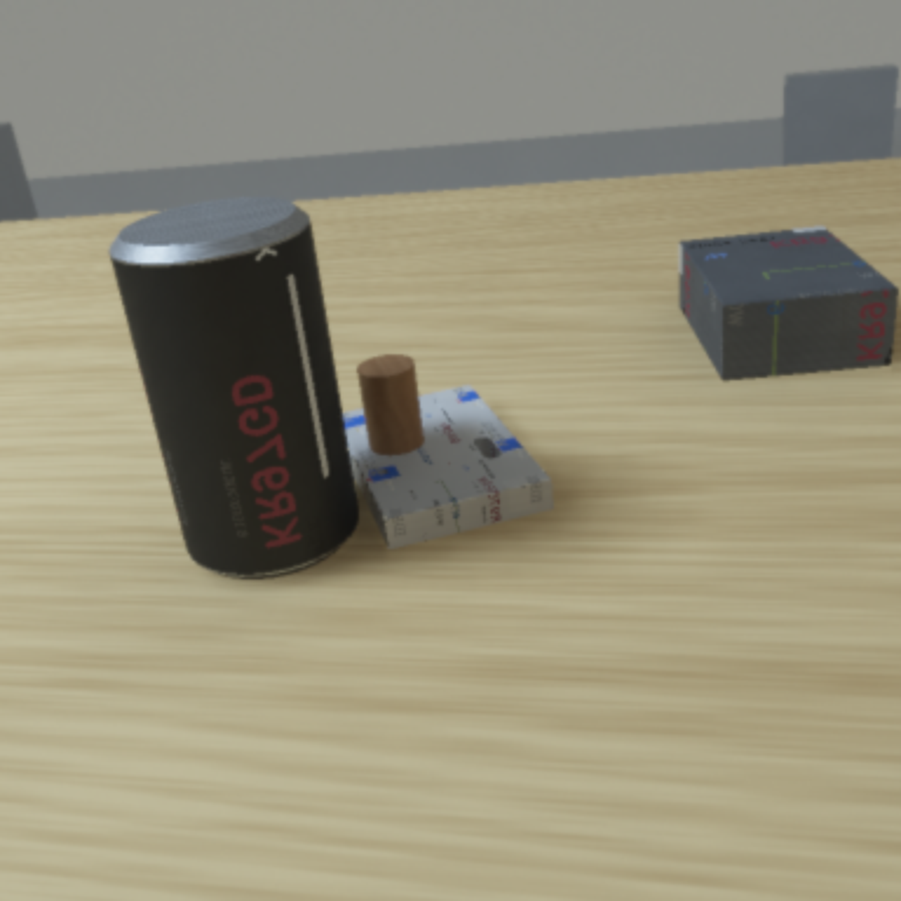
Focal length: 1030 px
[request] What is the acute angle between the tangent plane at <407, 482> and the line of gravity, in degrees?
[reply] 90
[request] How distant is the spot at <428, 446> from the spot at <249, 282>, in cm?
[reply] 12.3
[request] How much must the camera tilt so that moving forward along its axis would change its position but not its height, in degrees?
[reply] 27
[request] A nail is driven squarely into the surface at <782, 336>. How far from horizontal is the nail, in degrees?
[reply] 0
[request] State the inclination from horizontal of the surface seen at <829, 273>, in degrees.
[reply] 0
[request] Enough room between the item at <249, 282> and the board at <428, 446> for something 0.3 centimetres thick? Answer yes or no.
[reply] yes
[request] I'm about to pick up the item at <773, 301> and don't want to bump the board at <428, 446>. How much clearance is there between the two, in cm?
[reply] 11.0
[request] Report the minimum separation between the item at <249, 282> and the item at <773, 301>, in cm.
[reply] 18.3
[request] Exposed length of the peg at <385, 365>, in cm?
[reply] 3.4
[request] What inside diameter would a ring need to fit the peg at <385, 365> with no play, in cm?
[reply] 2.3
